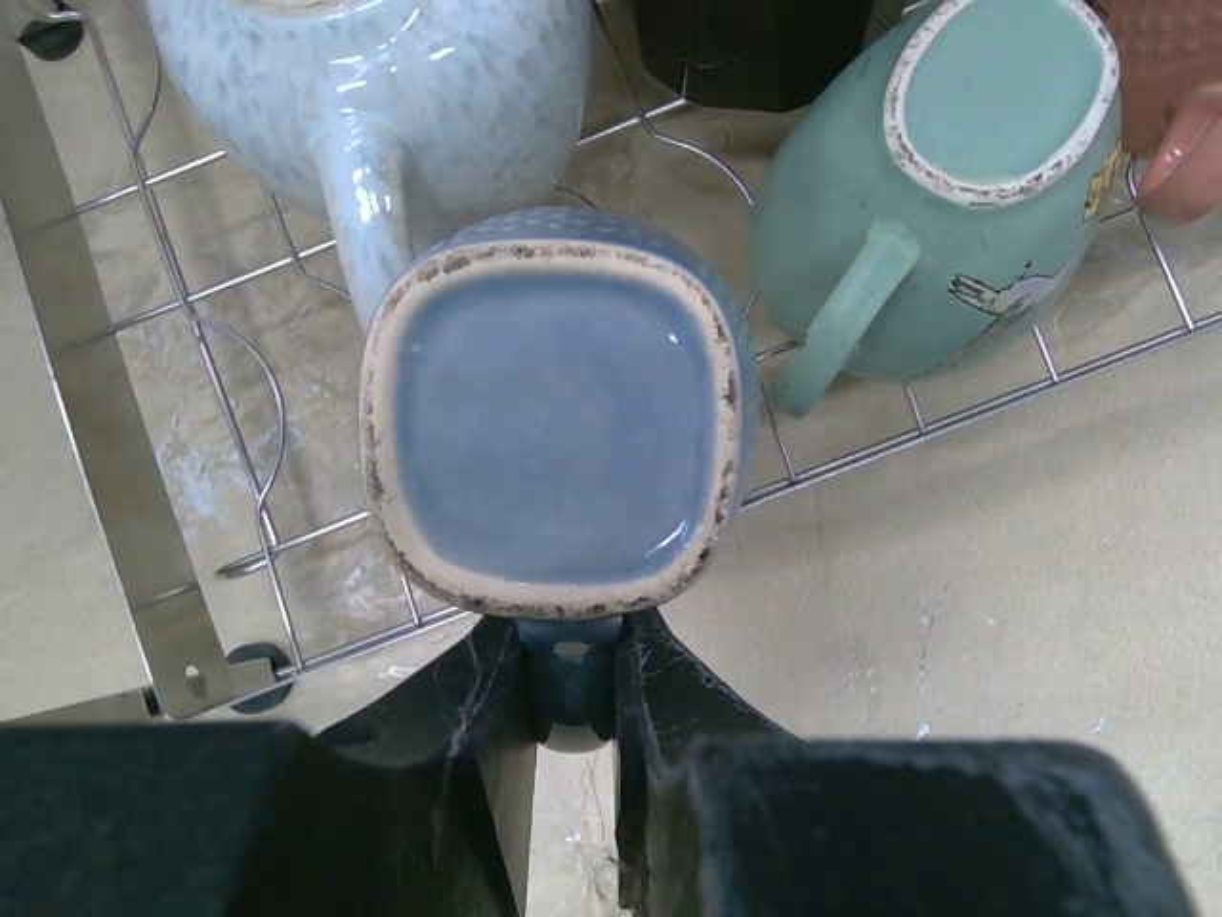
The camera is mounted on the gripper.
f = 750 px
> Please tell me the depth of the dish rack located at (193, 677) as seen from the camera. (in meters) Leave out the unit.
0.21
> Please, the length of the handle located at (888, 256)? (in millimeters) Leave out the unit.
49
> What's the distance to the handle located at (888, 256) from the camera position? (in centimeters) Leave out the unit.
16
